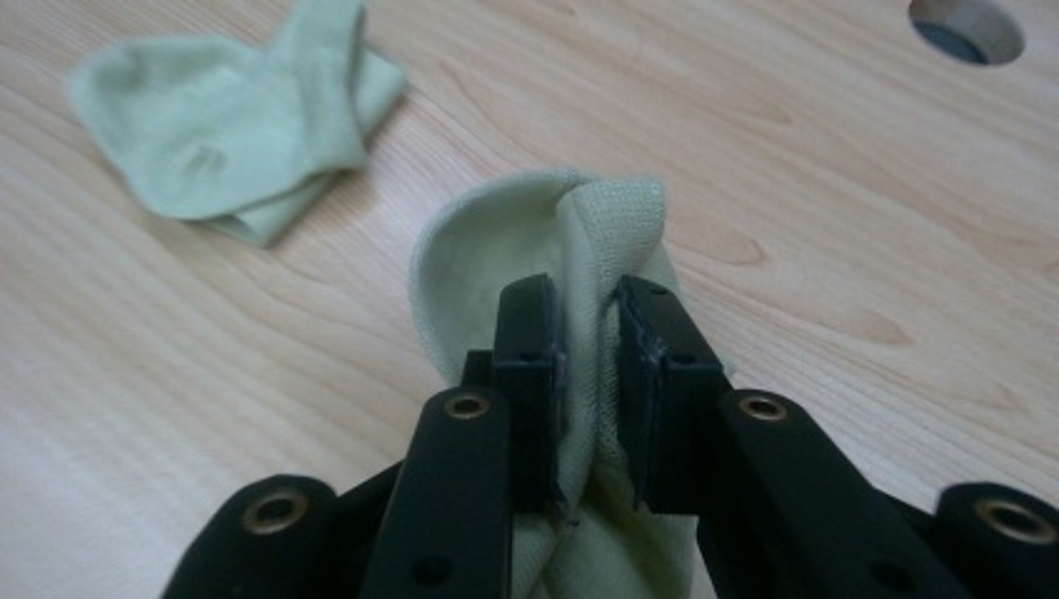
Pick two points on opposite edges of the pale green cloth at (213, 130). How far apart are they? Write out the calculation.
Actual size: about 8.6 cm
Opposite edges: (128, 181), (360, 43)
Size in pixels = sqrt((360 - 128)^2 + (181 - 43)^2) = 270 px
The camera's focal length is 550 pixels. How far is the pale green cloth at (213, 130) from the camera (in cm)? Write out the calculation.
Depth = focal length * actual size / size in pixels = 550 * 8.6 / 270 = 17.5 cm
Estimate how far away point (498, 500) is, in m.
0.054
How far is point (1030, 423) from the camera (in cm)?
16.3
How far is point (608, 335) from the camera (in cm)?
9.3
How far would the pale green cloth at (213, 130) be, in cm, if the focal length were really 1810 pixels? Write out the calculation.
Depth = focal length * actual size / size in pixels = 1810 * 8.6 / 270 = 57.7 cm
